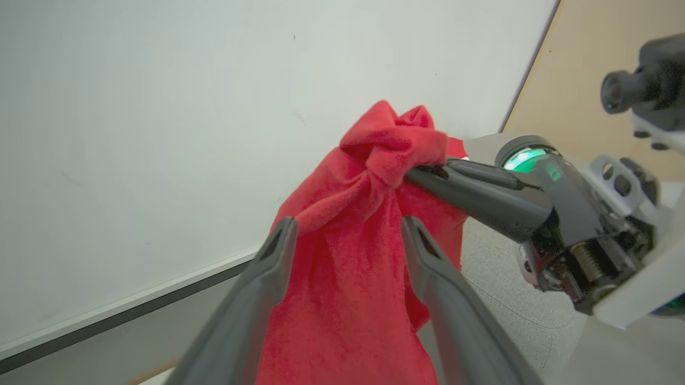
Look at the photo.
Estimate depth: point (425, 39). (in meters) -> 0.767
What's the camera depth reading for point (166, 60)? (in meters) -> 0.414
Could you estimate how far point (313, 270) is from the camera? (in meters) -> 0.134
